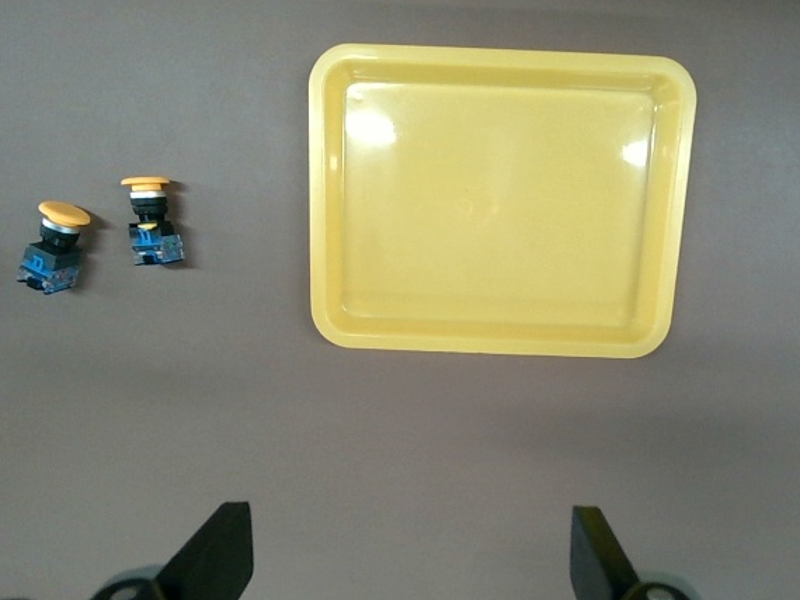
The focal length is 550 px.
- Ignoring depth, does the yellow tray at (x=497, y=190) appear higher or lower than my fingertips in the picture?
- Higher.
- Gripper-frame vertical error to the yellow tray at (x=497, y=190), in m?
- 0.139 m up.
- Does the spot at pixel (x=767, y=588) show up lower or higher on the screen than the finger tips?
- Lower.
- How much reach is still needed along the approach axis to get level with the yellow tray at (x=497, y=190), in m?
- Approx. 0.359 m.
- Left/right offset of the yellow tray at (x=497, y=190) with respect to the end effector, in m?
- 0.056 m right.
